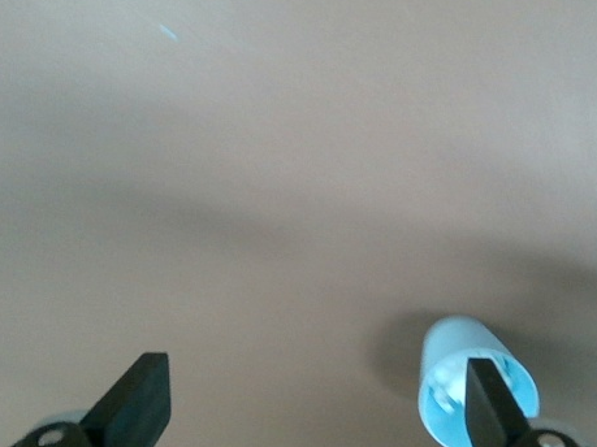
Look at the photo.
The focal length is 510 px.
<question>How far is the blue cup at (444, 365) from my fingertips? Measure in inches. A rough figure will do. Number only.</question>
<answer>8</answer>
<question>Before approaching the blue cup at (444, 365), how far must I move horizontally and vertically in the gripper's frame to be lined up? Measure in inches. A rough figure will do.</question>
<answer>right: 3 / down: 3</answer>
